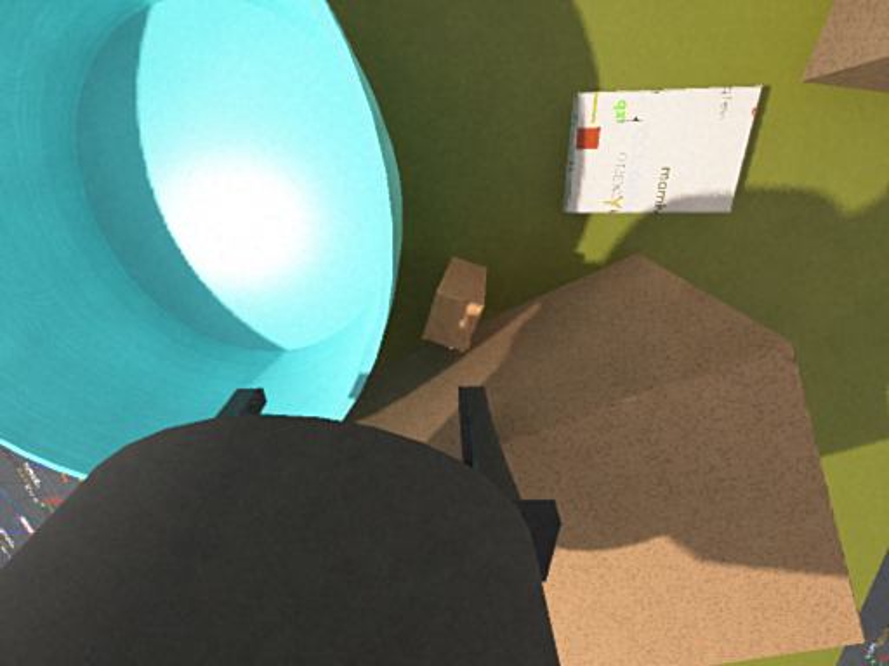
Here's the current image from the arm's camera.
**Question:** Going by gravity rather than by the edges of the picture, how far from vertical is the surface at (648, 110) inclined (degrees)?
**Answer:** about 90°

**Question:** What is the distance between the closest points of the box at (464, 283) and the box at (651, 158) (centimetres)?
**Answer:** about 4.5cm

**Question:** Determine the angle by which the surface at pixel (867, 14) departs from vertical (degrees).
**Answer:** about 0°

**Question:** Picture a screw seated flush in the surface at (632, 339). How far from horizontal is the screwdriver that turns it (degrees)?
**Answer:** about 0°

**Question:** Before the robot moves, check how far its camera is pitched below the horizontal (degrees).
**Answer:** about 66°

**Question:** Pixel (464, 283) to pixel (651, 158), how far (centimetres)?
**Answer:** about 9.4cm

